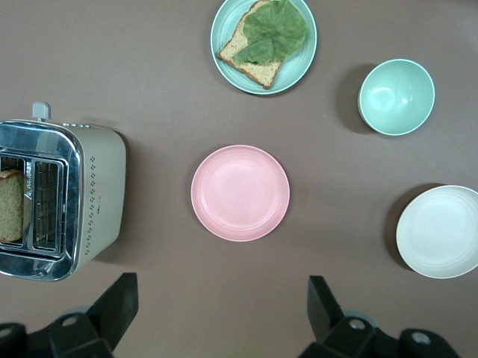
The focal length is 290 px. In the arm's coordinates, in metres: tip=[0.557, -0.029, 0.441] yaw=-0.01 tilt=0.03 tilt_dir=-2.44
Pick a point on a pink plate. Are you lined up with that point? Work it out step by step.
Pink plate: at (240, 188)
Where the gripper would land: (242, 188)
Gap right in the picture: about -0.004 m
Gap up in the picture: about 0.001 m
Picture right, in the arm's axes = (cos(yaw), sin(yaw)) = (cos(-0.01), sin(-0.01)) = (1.000, -0.010)
Picture up, in the arm's axes = (-sin(yaw), cos(yaw)) = (0.010, 1.000)
Move = gap right * picture right + gap up * picture up = -0.004 * (1.000, -0.010) + 0.001 * (0.010, 1.000) = (-0.004, 0.001) m
Target = tip + move = (0.557, -0.029) + (-0.004, 0.001) = (0.553, -0.028) m
Length of the move = sqrt((-0.004)^2 + 0.001^2) = 0.004 m
Lined up (within 0.02 m)? 0.004 < 0.02, so yes
